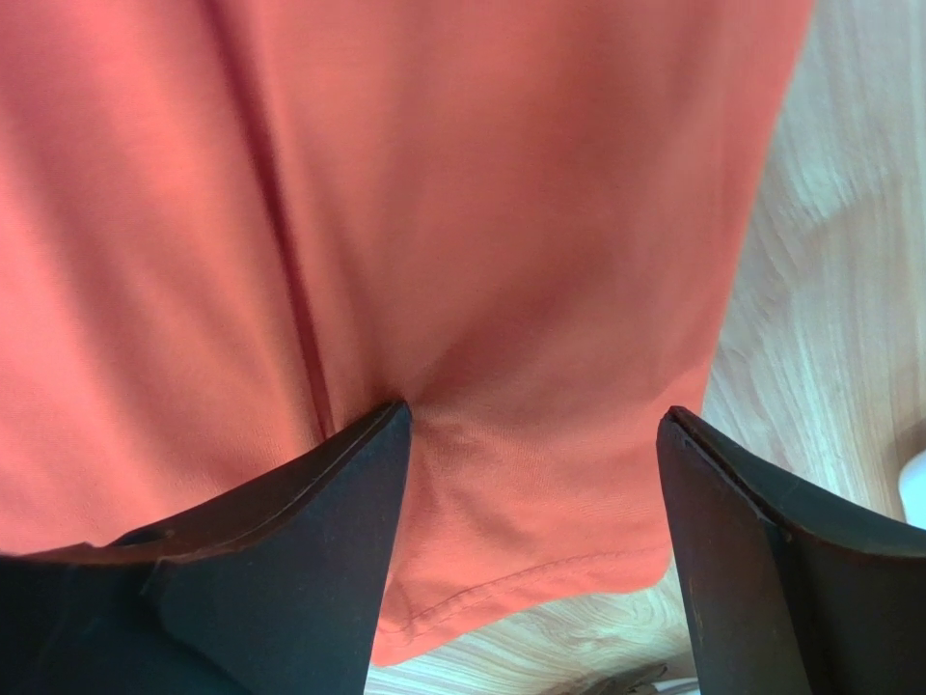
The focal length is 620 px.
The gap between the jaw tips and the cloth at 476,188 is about 56 millimetres.
